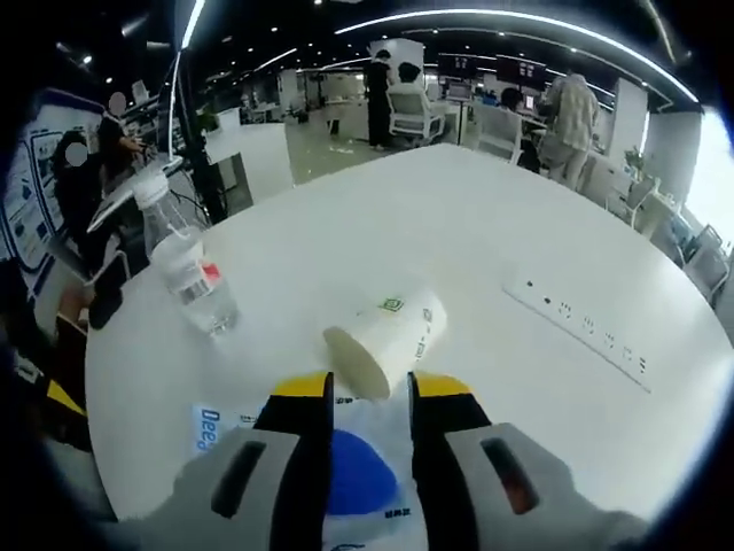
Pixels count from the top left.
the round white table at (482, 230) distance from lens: 35.1 centimetres
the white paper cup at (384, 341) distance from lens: 14.6 centimetres
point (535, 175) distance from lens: 59.3 centimetres
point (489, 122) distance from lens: 174.7 centimetres
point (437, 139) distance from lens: 249.8 centimetres
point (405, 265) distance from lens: 29.3 centimetres
